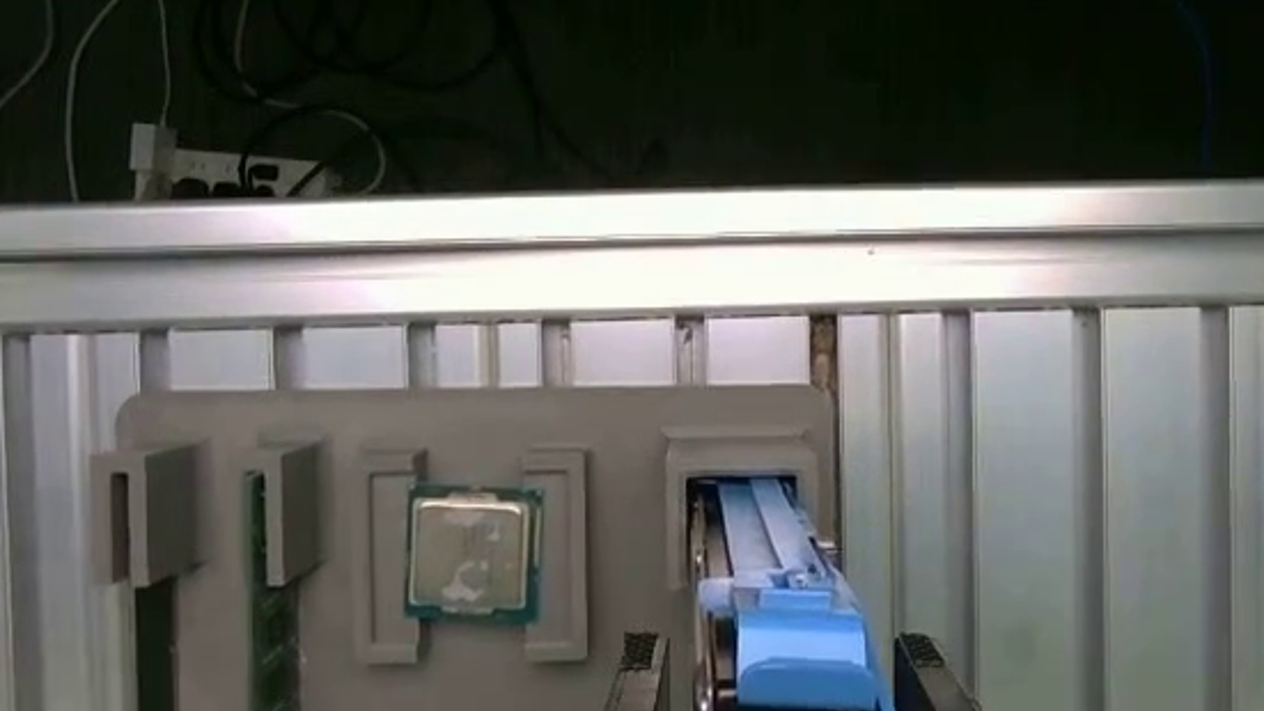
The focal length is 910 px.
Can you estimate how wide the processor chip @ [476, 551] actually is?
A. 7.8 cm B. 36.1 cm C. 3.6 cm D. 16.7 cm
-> C
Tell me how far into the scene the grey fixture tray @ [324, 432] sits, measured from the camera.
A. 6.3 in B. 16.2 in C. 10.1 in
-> C
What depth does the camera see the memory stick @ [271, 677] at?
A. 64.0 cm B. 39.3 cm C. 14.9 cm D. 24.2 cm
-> D
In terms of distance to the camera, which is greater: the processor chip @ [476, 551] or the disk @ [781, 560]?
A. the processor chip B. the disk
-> A
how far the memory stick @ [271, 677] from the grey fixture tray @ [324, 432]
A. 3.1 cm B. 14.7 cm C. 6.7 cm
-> C
